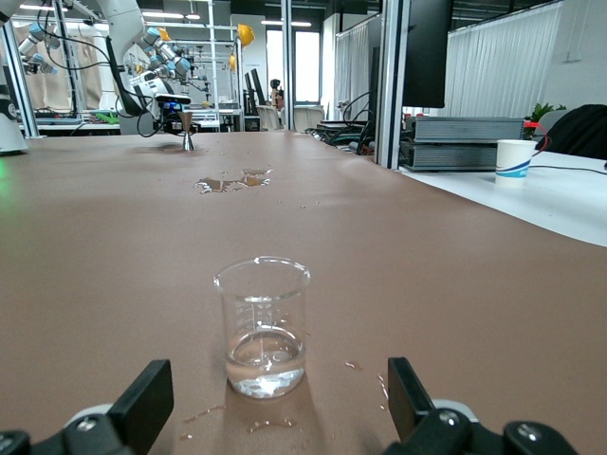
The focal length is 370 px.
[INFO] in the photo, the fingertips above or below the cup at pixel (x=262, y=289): below
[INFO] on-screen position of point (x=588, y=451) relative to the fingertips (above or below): below
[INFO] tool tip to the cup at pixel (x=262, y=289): 8 centimeters
